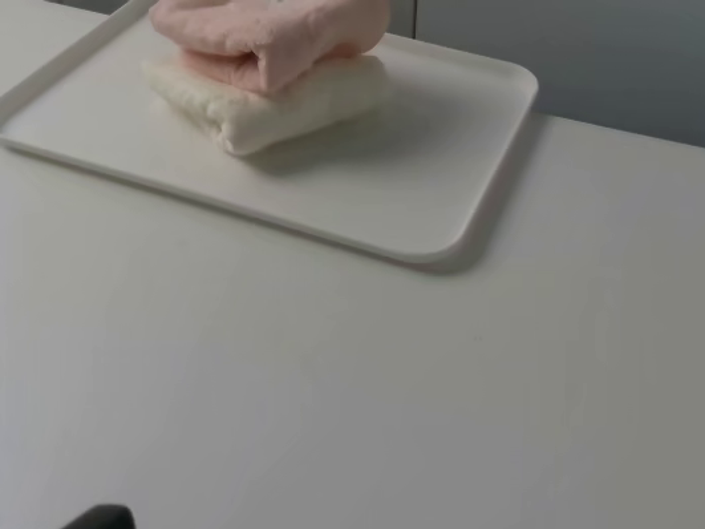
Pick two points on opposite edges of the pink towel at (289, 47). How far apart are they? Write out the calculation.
True size ≈ 14.1 cm
Opposite edges: (181, 47), (372, 47)
Size in the image = 372 - 181 = 191 px
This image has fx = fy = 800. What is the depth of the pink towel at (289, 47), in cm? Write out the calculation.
Distance = focal length × true size / size in the image = 800 × 14.1 / 191 = 59.1 cm
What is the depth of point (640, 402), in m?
0.464
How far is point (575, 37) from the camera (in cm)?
76.4
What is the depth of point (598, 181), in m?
0.602
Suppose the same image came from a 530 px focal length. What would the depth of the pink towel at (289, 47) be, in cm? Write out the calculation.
Distance = focal length × true size / size in the image = 530 × 14.1 / 191 = 39.1 cm
